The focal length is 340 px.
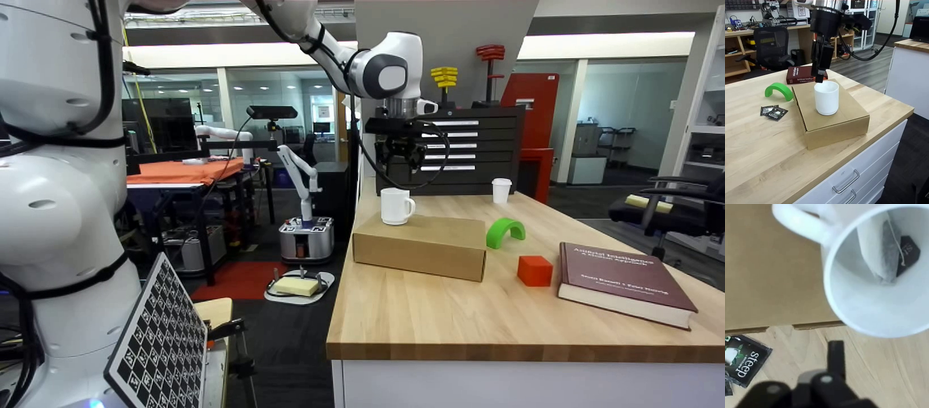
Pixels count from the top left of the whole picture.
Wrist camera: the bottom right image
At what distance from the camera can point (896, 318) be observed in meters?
0.198

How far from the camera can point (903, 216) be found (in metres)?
0.223

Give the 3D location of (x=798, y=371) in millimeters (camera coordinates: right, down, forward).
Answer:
(-37, 84, 426)

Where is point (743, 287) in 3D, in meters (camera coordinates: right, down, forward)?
(-0.066, -0.015, 0.273)

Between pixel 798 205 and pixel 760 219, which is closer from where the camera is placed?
pixel 798 205

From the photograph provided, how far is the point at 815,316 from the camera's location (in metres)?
0.294

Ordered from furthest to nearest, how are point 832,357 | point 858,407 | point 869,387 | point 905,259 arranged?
point 869,387 → point 905,259 → point 832,357 → point 858,407

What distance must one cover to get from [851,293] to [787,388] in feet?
0.321

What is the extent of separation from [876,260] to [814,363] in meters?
0.230

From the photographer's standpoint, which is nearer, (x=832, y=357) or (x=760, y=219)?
(x=832, y=357)

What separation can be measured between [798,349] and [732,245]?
186mm

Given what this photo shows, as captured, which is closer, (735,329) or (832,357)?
(832,357)

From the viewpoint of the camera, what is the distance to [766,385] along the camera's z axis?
0.114 m

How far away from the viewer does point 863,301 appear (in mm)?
205

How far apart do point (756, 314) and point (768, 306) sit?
0.013m

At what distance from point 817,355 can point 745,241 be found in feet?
0.662

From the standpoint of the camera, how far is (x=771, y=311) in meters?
0.287

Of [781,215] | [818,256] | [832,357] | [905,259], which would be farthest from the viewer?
[818,256]

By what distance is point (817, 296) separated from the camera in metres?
0.283

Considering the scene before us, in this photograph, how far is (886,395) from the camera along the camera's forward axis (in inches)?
18.09

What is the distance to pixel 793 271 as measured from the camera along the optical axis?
269mm

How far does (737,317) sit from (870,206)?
170 millimetres

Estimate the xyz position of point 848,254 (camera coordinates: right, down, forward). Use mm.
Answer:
(14, -34, 221)
